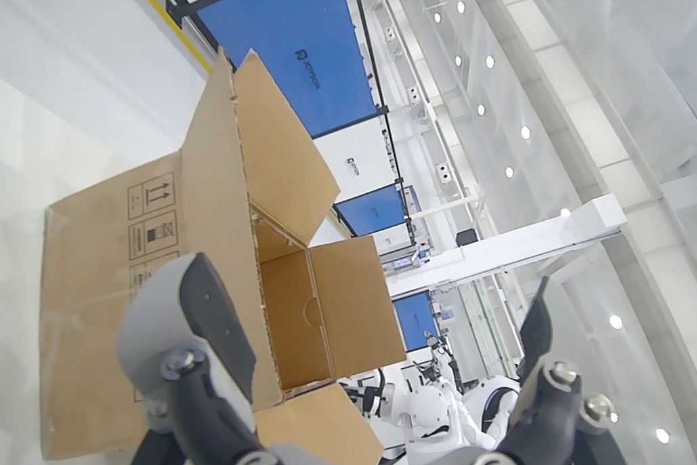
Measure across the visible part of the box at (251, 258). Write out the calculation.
True size ≈ 41.2 cm
Opposite edges: (44, 251), (379, 263)
Size in pixels = √((379 - 44)² + (263 - 251)²) = 335 px
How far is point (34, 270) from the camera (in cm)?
28.2
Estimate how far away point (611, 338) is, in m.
5.182
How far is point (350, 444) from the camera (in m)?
0.383
